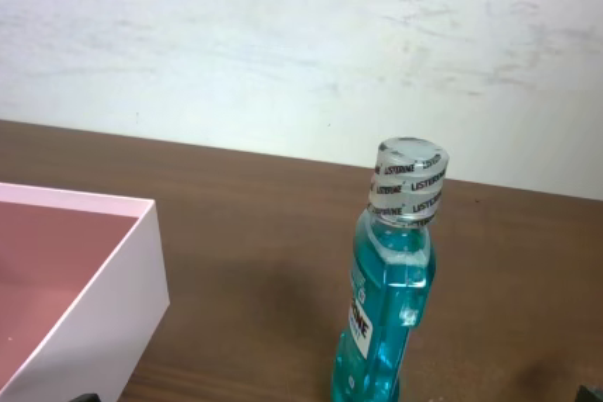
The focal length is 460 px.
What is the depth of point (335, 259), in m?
0.439
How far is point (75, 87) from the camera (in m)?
0.617
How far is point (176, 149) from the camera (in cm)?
62.2
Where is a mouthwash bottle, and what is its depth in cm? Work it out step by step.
Location: (384, 304)
Endpoints: (352, 285), (428, 297)
Apparent size = sqrt((428 - 352)^2 + (297 - 285)^2) = 77 px
Actual size ≈ 3.7 cm
Distance = focal length * actual size / apparent size = 460 * 3.7 / 77 = 22.1 cm
